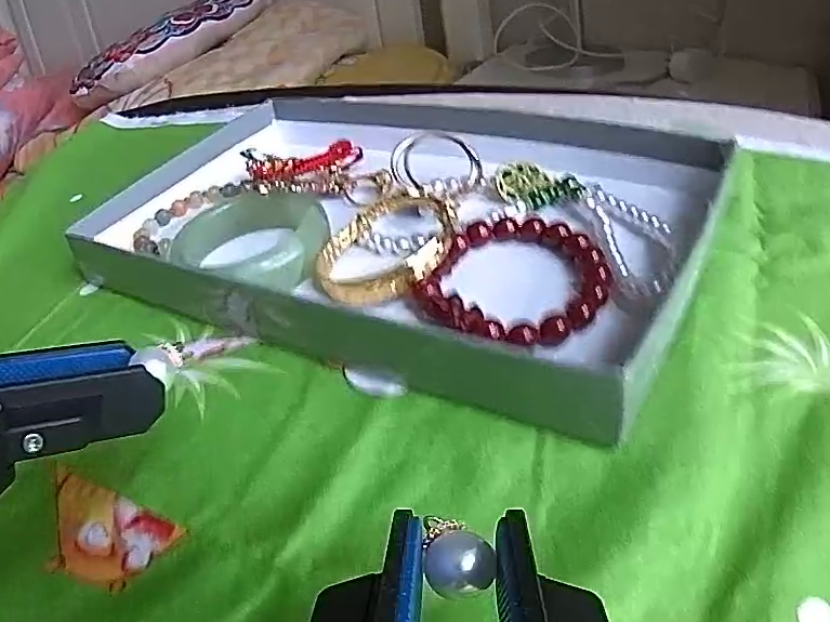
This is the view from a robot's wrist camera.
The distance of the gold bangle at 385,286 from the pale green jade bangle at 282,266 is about 4.8cm.
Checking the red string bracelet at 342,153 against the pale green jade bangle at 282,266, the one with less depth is the pale green jade bangle.
